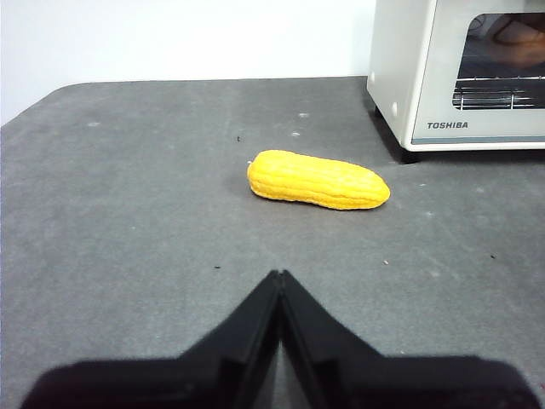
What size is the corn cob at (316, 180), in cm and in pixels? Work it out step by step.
True size ≈ 13.6 cm
Endpoints: (247, 170), (390, 192)
Apparent size = √((390 - 247)² + (192 - 170)²) = 145 px
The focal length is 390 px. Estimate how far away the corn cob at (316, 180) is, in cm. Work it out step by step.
Depth = focal length · true size / apparent size = 390 · 13.6 / 145 = 36.6 cm
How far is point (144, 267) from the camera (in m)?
0.304
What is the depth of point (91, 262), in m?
0.310
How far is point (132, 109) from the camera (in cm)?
60.0
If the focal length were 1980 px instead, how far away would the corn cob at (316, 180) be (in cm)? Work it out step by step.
Depth = focal length · true size / apparent size = 1980 · 13.6 / 145 = 185.7 cm
